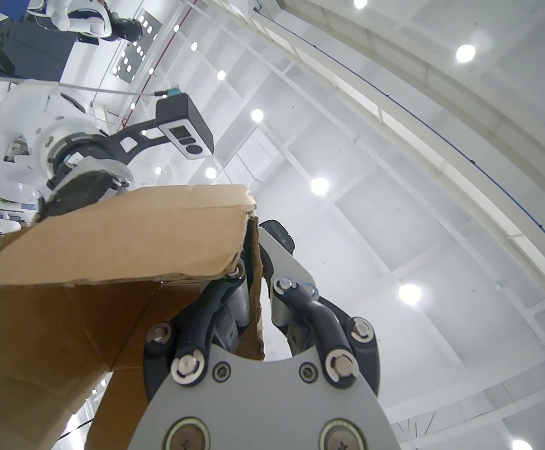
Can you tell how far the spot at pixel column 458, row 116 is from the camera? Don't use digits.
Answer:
Three hundred fifty-one centimetres.
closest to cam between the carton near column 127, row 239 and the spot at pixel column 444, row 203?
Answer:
The carton near column 127, row 239.
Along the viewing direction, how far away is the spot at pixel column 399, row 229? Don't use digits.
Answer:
Four hundred thirty-three centimetres.
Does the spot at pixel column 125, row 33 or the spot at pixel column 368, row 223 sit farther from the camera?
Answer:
The spot at pixel column 368, row 223.
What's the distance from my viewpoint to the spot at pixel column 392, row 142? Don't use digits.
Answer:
Four hundred twenty-two centimetres.
